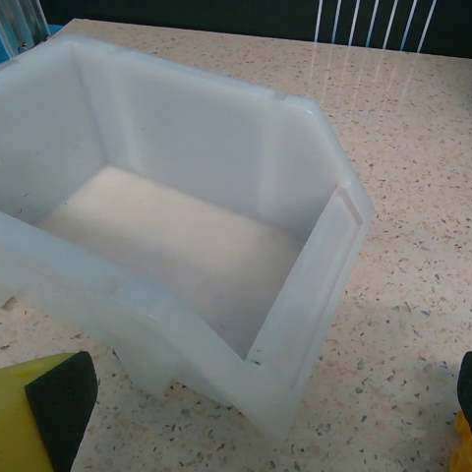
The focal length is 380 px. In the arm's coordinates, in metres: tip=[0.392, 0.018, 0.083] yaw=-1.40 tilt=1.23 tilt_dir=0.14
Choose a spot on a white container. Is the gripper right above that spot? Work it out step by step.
White container: pixel (177, 208)
Where the gripper would land: (262, 454)
Gap right in the picture ≈ -0.056 m
Gap up in the picture ≈ 0.130 m
Picture right, in the arm's axes = (cos(yaw), sin(yaw)) = (cos(-1.40), sin(-1.40)) = (0.170, -0.985)
Picture up, in the arm's axes = (-sin(yaw), cos(yaw)) = (0.985, 0.170)
Move = gap right × picture right + gap up × picture up = -0.056 × (0.170, -0.985) + 0.130 × (0.985, 0.170) = (0.119, 0.077) m
New position = tip + move = (0.392, 0.018) + (0.119, 0.077) = (0.511, 0.095) m
Length of the move = √(0.119² + 0.077²) = 0.142 m
Lined up (within 0.02 m)? 0.142 ≥ 0.02, so no
